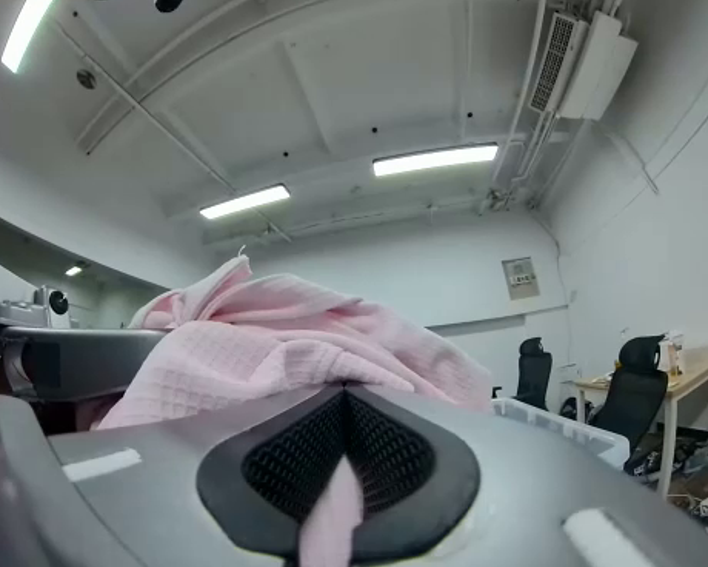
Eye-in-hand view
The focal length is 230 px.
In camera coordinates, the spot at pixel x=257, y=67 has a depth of one hundred forty-three centimetres.
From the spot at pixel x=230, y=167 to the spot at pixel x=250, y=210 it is eighty-eight centimetres.
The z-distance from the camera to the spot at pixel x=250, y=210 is three hundred thirty centimetres.
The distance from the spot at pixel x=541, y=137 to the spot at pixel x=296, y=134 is two hundred sixty-six centimetres.
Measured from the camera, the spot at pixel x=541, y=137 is one hundred eighty-one centimetres away.
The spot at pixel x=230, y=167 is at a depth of two hundred forty-eight centimetres.
